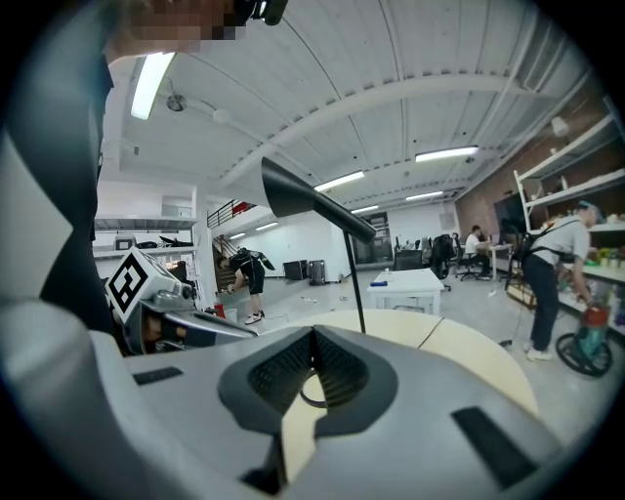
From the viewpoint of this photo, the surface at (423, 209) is 4258 mm away.
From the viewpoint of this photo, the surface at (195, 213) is 2096 mm away.
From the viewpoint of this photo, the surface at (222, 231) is 5141 mm away.
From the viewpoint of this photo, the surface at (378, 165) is 2832 mm away.
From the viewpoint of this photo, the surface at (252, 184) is 3005 mm away.
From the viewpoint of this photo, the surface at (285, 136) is 1664 mm away.
